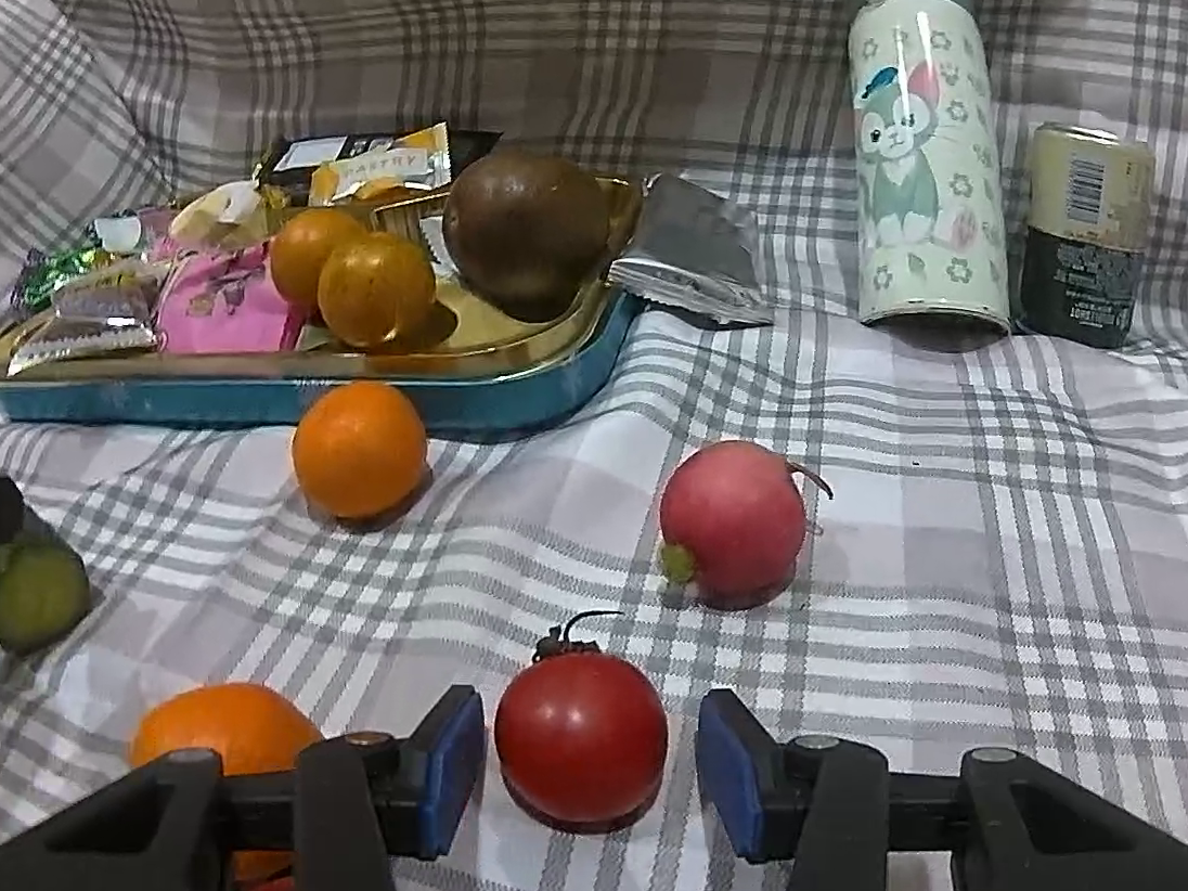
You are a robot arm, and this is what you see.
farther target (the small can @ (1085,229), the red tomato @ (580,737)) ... small can
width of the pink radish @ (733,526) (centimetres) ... 3.7
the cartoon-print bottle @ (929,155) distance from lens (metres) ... 0.278
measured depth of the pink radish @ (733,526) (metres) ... 0.187
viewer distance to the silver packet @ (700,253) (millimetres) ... 313
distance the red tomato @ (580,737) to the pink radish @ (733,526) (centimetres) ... 6.6
